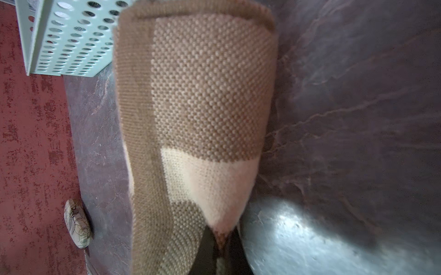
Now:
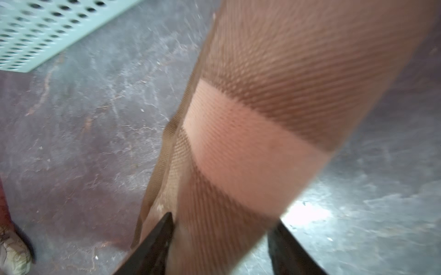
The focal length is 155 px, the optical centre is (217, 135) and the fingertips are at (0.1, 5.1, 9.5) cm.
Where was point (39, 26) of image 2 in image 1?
[95, 35]
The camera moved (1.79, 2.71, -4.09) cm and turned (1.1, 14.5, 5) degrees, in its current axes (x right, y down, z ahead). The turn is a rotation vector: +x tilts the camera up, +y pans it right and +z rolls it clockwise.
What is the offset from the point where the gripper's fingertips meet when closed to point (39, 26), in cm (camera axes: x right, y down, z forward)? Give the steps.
Match in image 1: (95, 35)
Lens distortion: small
With the camera's turn undone = (95, 35) rotated by (-1.1, -14.5, -5) degrees = (4, 26)
Parallax in x = 4 - 39 = -35 px
Pixels from centre = 4 - 217 = -213 px
Depth = (focal length * move right - pixels from centre * move ahead) / parallax = (155 * 1.79 - (-213) * (-4.09)) / (-35) = (277.45 - 871.17) / (-35) = -593.72 / (-35) = 17.0 cm
Right of the camera ~ -19.7 cm
Down from the camera ~ -11.3 cm
From the fingertips = (right, down, depth) - fingertips = (-19.7, -11.3, 17.0) - (0.1, 5.1, 9.5) = (-19.8, -16.4, 7.5) cm
Between the fingers? no
